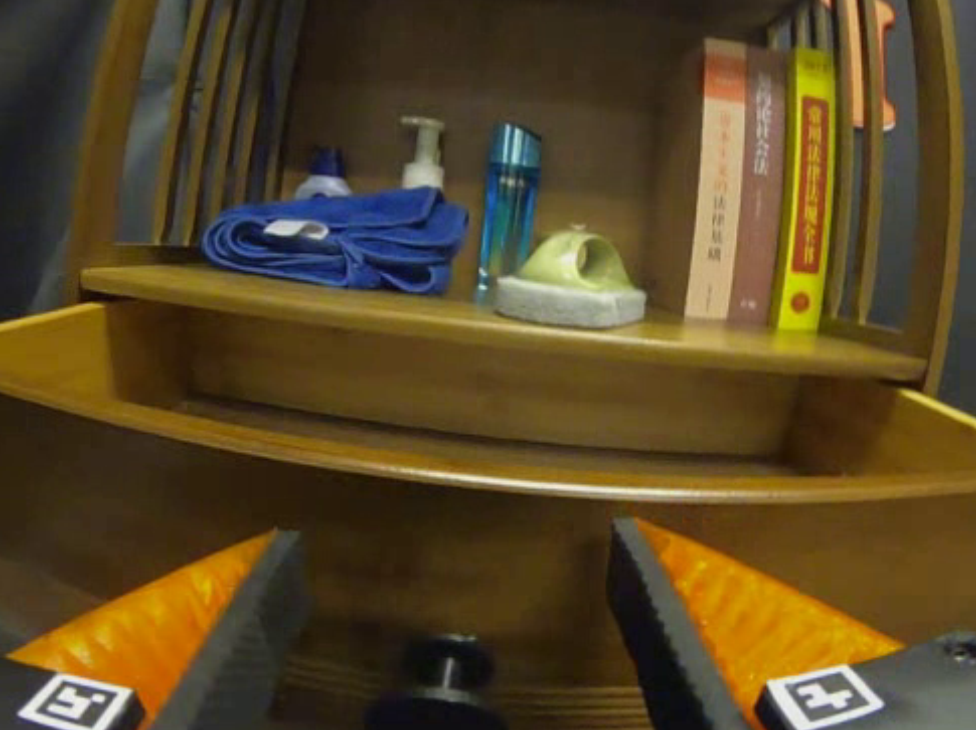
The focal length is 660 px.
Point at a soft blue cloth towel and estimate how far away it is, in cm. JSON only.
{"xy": [377, 240], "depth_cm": 48.8}
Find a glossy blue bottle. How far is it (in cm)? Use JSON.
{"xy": [512, 143], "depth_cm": 65.4}
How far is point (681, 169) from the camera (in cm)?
59.3
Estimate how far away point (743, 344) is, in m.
0.381
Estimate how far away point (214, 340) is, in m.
0.510
